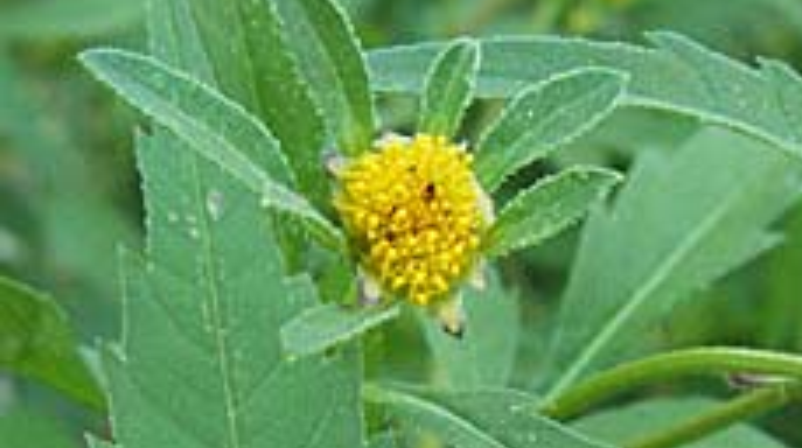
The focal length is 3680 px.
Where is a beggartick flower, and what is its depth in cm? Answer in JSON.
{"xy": [386, 173], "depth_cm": 28.0}
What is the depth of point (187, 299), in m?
0.272
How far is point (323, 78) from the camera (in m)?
0.280
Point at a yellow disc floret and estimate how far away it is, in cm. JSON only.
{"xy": [415, 215], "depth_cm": 27.7}
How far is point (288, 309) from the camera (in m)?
0.272
